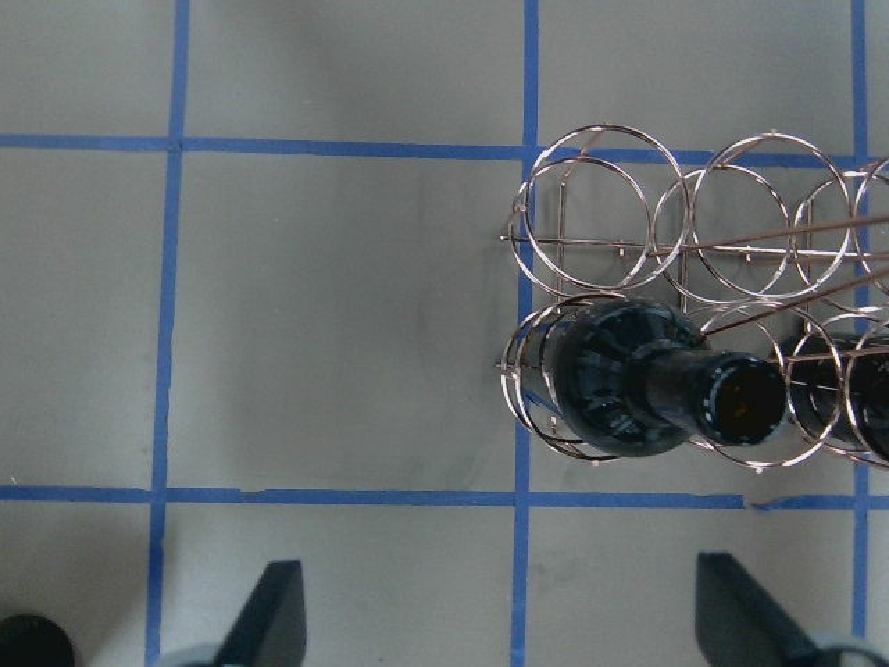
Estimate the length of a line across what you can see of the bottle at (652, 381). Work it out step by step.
True size ≈ 6.7 cm
Endpoints: (644, 298), (660, 452)
Size in the image = sqrt((660 - 644)^2 + (452 - 298)^2) = 155 px
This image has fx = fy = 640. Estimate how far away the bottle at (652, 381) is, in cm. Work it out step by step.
Distance = focal length * true size / size in the image = 640 * 6.7 / 155 = 27.7 cm
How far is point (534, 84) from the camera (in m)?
0.446
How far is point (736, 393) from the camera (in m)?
0.188
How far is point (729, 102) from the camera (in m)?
0.450
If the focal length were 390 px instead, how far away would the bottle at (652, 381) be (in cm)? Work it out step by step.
Distance = focal length * true size / size in the image = 390 * 6.7 / 155 = 16.9 cm
